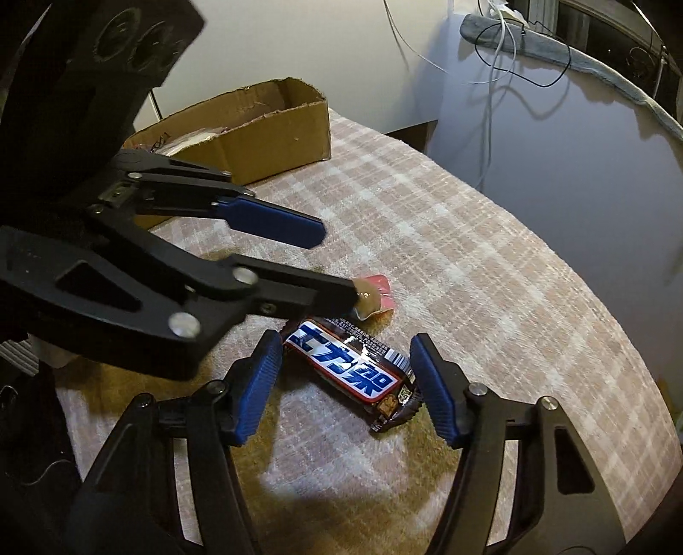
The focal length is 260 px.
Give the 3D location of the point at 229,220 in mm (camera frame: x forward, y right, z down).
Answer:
(121, -57, -24)

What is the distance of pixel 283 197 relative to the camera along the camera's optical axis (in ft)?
0.71

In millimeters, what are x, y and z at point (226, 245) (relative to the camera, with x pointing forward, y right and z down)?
(187, -90, -18)

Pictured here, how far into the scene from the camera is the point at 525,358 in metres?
0.12

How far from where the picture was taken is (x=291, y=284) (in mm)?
91

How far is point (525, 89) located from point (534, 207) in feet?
0.91

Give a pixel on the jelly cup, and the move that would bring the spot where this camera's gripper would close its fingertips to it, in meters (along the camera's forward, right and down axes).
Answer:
[369,296], offset (0.004, 0.011, -0.023)

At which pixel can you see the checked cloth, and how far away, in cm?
(490, 273), 15.9 cm

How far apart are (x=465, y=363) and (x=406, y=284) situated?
0.06 meters

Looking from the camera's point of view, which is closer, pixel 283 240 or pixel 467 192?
pixel 283 240

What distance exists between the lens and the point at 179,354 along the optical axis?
0.05 m

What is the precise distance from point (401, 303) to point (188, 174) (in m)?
0.14

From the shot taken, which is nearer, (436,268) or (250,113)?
(436,268)

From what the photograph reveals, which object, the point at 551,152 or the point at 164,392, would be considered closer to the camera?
the point at 164,392

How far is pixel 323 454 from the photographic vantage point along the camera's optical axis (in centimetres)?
10.5

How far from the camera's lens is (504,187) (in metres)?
0.54

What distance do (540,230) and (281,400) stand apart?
25.73 inches

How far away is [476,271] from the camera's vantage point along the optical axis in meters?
0.16

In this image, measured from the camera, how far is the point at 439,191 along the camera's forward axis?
0.689 feet

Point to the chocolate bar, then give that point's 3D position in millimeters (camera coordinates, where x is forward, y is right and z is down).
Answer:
(354, 366), at (114, 4, 45)
